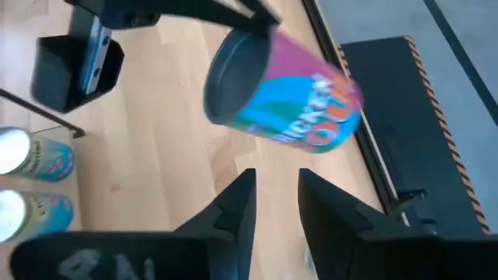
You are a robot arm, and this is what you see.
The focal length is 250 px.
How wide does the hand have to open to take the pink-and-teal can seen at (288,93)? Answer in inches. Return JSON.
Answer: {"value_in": 2.3}
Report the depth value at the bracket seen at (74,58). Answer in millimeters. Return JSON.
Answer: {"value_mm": 135}
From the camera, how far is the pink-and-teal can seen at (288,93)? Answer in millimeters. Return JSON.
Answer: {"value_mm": 132}
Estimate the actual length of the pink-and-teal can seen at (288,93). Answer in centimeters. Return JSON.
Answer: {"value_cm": 10.6}
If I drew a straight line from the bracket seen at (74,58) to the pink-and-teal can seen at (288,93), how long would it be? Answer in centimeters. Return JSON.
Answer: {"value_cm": 11.7}
